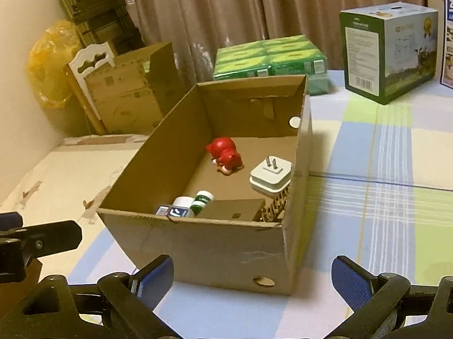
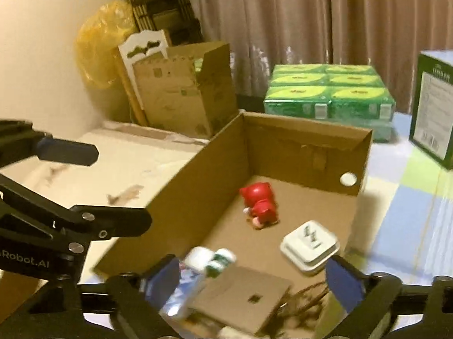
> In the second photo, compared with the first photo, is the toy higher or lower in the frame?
Lower
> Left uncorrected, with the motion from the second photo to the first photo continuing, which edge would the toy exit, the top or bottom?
Top
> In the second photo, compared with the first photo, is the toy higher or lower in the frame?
Lower
